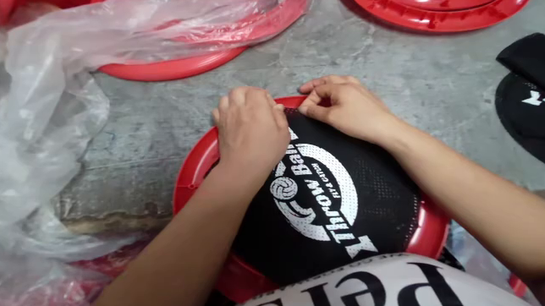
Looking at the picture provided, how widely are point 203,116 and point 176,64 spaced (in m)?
0.108

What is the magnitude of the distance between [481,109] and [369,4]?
0.260m

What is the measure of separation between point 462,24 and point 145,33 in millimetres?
454

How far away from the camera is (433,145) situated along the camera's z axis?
0.820 feet

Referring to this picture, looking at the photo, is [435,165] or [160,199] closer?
[435,165]

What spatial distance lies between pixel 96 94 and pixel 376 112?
0.373m

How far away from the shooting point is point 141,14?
0.276 metres

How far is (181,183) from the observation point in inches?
13.27

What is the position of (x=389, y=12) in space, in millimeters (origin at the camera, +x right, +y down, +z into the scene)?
(180, -282, 348)

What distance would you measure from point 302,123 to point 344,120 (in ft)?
0.222

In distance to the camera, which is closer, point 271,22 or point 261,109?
point 261,109

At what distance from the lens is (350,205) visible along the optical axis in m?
0.305

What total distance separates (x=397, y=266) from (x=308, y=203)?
0.345 ft

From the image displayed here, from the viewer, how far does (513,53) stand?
33.5 cm

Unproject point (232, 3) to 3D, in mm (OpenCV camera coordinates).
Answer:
(-55, -265, 315)

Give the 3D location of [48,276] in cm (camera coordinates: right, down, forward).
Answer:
(-25.1, 17.7, 37.2)

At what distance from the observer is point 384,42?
35.8 centimetres

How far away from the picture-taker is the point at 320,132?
0.324 metres

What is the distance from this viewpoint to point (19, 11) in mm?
357

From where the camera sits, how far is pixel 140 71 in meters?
0.368
